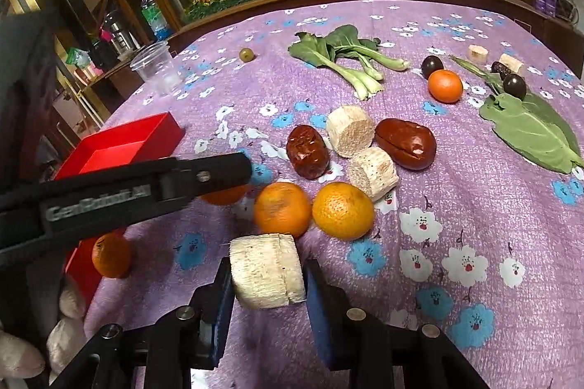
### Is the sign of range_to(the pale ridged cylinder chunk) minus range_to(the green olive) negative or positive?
negative

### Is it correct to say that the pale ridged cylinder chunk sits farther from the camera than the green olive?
no

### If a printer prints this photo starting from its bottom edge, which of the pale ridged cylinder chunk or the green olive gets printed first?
the pale ridged cylinder chunk

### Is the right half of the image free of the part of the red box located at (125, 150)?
yes

